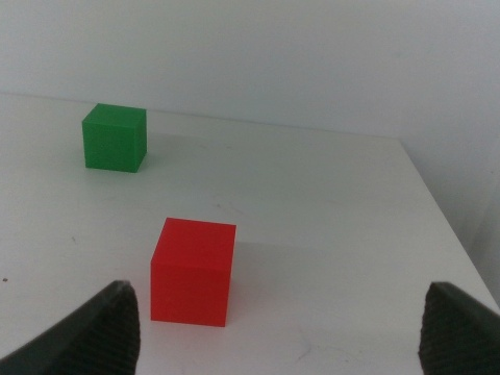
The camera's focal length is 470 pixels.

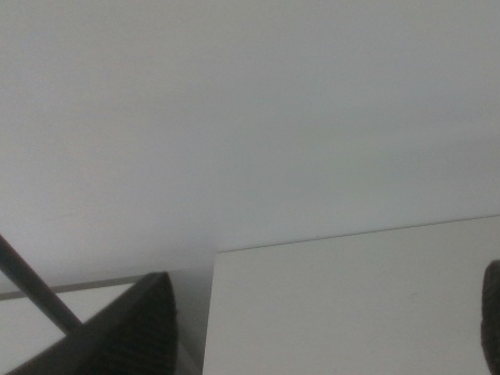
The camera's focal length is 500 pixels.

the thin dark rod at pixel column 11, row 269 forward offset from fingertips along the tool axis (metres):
0.300
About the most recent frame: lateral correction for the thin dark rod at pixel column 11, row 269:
left
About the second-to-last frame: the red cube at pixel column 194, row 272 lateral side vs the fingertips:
left
